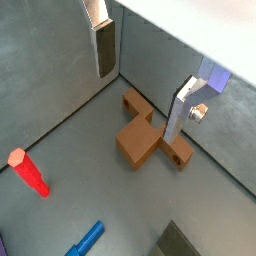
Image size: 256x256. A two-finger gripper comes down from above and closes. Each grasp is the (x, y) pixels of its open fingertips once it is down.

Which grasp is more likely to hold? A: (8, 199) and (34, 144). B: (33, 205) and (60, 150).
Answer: A

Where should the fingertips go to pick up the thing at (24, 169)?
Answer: [[14, 185], [39, 156]]

